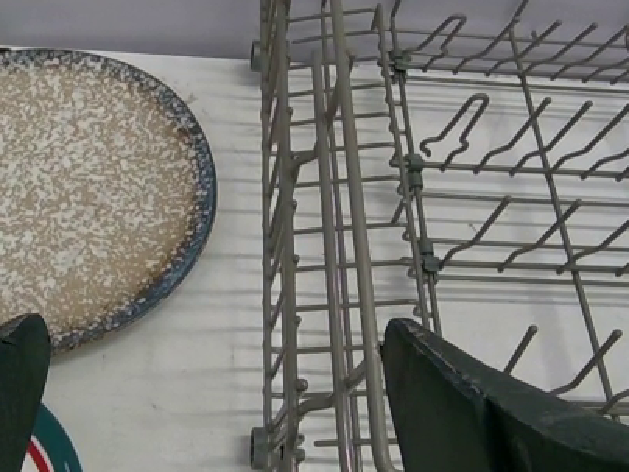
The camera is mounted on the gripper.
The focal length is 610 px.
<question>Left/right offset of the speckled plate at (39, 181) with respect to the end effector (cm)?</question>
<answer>About 14.6 centimeters left, I think.</answer>
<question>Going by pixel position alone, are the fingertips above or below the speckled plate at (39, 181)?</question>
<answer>The fingertips appear below the speckled plate at (39, 181) in the picture.</answer>
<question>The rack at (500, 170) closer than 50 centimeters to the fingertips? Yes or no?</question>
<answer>Yes</answer>
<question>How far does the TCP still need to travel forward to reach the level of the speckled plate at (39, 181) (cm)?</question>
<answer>About 26.2 centimeters along the axis.</answer>
